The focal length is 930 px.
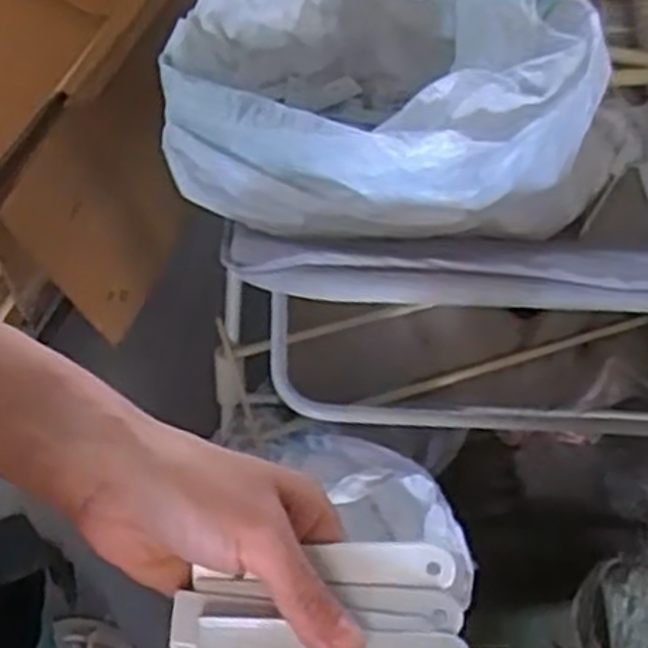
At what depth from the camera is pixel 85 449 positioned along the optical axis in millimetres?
332

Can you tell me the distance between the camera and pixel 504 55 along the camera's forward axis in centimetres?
56.3

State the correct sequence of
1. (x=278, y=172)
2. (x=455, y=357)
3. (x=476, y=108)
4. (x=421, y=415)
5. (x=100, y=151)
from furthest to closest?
1. (x=455, y=357)
2. (x=100, y=151)
3. (x=421, y=415)
4. (x=278, y=172)
5. (x=476, y=108)

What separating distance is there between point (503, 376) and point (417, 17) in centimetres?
71.0

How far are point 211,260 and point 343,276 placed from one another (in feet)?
1.911

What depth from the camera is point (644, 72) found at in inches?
32.20

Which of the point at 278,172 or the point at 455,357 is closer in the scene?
the point at 278,172

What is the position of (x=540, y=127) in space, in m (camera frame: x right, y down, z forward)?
(0.126, -0.116, 0.561)

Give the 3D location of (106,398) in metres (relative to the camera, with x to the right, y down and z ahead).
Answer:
(-0.081, 0.028, 0.341)

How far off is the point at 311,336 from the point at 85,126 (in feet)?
1.301

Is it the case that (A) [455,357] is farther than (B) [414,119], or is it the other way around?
(A) [455,357]

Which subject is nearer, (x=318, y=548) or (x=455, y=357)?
(x=318, y=548)

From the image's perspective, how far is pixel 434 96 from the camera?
0.564m

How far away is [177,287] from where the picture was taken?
3.757ft

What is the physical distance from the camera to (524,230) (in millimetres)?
687

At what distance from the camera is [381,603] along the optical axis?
1.151ft

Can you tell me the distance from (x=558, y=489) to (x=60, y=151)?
91.4 centimetres

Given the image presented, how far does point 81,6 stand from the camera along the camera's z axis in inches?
55.04

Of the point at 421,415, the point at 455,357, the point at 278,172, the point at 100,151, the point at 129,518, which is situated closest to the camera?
the point at 129,518

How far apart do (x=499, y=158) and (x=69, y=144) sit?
0.624m

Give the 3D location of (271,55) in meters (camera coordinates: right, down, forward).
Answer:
(-0.041, -0.210, 0.723)

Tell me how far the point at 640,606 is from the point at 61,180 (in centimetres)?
98.5

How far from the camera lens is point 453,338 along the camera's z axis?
1.337 meters
